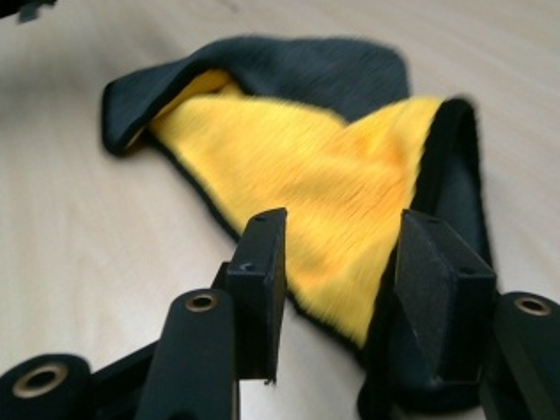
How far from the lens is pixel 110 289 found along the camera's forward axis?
197mm

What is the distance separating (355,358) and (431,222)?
8.9 centimetres

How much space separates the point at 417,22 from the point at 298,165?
0.207 m

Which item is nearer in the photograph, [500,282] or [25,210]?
[500,282]

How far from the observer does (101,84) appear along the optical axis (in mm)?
325

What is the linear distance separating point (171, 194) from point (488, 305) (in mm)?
196

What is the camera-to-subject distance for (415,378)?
0.391ft

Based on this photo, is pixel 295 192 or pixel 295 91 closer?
pixel 295 192

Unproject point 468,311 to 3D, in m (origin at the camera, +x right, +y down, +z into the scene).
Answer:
(0.035, 0.019, 0.068)

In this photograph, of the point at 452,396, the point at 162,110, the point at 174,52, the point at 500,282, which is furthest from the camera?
the point at 174,52

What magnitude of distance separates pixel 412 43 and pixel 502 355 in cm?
28.0

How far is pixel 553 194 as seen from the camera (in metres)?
0.187

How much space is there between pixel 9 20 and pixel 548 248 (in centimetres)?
55.6

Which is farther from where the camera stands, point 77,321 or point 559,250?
point 77,321

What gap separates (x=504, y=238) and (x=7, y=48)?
0.471m

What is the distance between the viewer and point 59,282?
0.676 feet

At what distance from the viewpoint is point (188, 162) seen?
0.749 feet

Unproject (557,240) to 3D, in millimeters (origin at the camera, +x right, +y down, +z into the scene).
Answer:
(130, 14, 171)

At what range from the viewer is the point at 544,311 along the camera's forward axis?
6.4cm

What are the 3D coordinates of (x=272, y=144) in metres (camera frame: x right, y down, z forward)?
(-0.004, -0.033, 0.194)

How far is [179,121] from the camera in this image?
23.5cm

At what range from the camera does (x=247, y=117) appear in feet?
0.673

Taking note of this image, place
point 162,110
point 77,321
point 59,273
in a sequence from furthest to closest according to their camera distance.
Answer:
1. point 162,110
2. point 59,273
3. point 77,321
